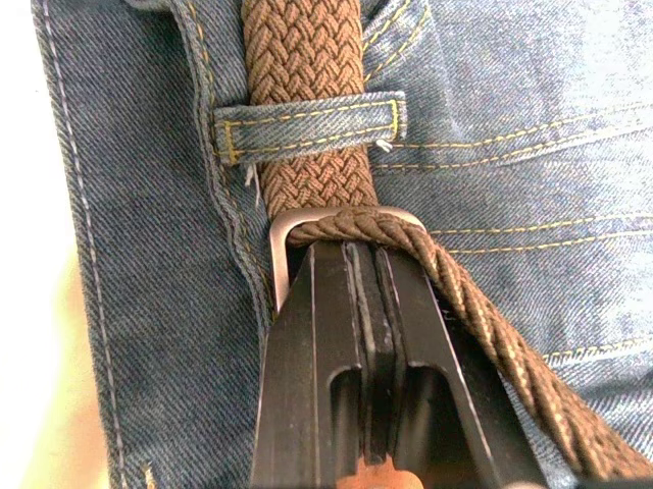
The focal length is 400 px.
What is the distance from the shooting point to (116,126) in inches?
3.61

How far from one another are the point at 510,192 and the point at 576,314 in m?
0.035

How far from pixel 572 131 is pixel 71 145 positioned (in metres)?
0.128

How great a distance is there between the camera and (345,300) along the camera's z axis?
2.53 inches

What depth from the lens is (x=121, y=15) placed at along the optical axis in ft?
0.307

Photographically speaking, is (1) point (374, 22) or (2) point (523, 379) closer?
(2) point (523, 379)

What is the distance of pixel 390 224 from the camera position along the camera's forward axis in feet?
0.252

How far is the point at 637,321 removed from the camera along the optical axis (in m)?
0.102

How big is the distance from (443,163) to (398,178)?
1.3 cm

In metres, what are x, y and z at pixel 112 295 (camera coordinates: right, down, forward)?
(-0.047, 0.013, 0.087)

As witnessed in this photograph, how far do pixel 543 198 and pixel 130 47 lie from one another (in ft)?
0.360

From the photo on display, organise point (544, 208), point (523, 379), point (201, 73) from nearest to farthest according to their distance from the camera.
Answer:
point (523, 379) < point (201, 73) < point (544, 208)

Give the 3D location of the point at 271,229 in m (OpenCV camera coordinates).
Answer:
(-0.012, -0.002, 0.085)

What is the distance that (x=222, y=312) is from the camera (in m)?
0.091

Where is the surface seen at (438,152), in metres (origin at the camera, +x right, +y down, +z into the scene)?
(0.028, -0.022, 0.102)

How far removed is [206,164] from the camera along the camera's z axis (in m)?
0.085

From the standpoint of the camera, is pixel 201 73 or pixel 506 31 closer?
pixel 201 73

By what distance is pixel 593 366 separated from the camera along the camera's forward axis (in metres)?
0.099

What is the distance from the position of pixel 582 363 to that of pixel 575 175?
0.163 ft

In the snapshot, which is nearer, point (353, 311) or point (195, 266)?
point (353, 311)

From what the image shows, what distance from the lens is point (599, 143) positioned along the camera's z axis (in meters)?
0.113

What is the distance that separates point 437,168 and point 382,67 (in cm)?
2.8

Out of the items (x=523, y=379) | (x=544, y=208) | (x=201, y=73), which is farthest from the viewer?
(x=544, y=208)
